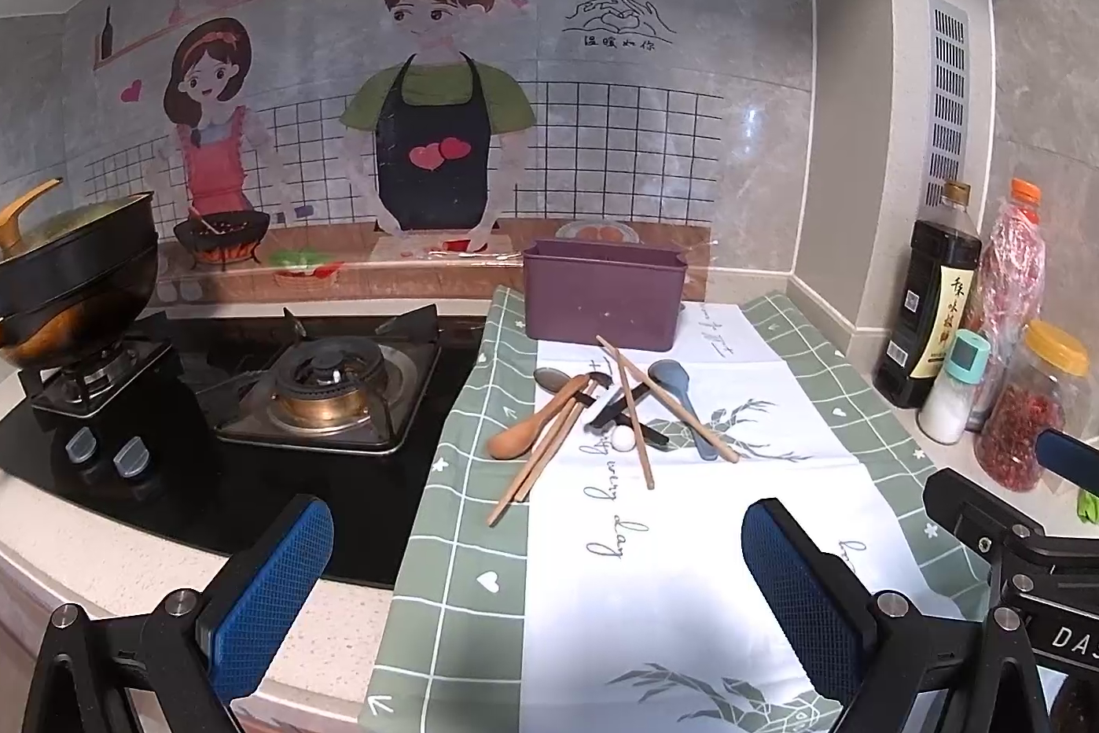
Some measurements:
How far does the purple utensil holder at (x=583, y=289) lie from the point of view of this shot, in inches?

Around 21.4 in.

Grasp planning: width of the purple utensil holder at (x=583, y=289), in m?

Around 0.180 m.

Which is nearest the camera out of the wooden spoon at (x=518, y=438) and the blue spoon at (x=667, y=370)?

The wooden spoon.

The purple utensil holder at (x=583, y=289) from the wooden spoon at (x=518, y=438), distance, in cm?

Around 21.2 cm.

